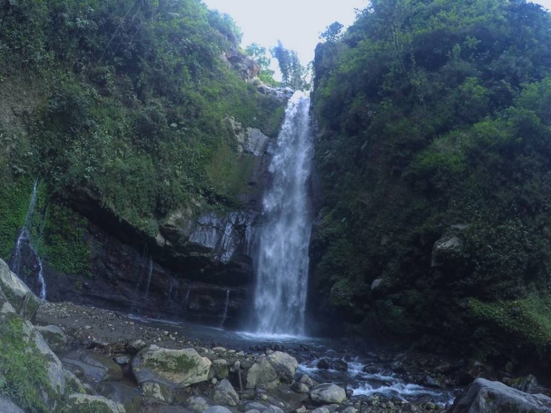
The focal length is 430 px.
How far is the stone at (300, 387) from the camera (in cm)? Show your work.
Opposite edges: (292, 387), (309, 389)
True span ≈ 38.5 cm
Span in the image = √((309 - 292)² + (389 - 387)²) = 17 px
Distance from the camera = focal length × true span / span in the image = 430 × 38.5 / 17 = 973.8 cm
